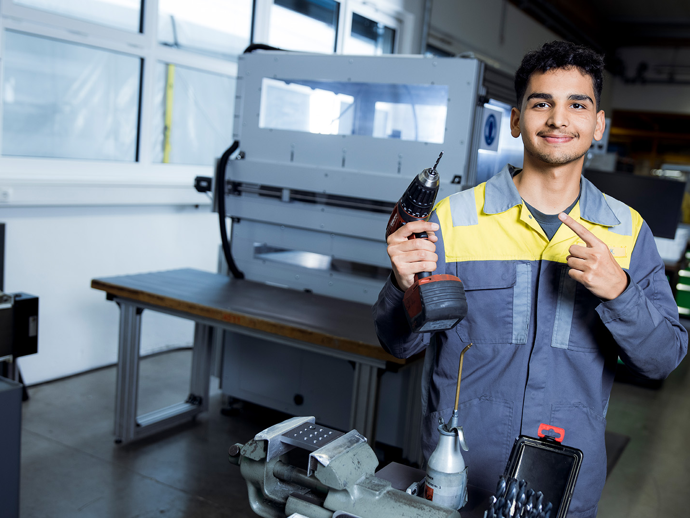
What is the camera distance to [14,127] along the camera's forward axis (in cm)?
298

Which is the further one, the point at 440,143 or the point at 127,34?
the point at 127,34

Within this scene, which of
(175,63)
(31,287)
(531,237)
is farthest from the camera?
(175,63)

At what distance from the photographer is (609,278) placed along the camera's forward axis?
0.98 metres

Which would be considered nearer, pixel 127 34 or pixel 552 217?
pixel 552 217

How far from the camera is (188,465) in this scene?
2478 millimetres

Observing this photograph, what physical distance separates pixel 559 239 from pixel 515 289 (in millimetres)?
122

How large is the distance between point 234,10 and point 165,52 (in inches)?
24.7

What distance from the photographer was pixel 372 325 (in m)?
2.02

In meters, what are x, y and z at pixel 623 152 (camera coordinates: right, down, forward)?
(6.17, -2.35, 13.73)

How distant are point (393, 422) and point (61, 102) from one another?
227 cm

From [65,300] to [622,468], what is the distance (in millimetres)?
2798

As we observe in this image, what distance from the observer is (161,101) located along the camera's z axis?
12.0ft

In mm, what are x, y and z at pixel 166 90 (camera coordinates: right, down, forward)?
(-1034, -974, 3656)

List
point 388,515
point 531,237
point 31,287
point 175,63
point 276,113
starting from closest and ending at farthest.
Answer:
point 388,515 → point 531,237 → point 276,113 → point 31,287 → point 175,63

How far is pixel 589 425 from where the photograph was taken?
1.14 m

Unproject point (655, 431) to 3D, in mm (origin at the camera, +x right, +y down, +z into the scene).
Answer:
(1651, 916, 3291)

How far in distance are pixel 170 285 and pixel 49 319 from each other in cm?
108

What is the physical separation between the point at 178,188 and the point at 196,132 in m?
0.51

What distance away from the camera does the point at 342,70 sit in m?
2.31

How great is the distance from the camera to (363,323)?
205 centimetres

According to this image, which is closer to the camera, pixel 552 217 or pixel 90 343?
pixel 552 217

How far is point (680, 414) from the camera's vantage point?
3560mm
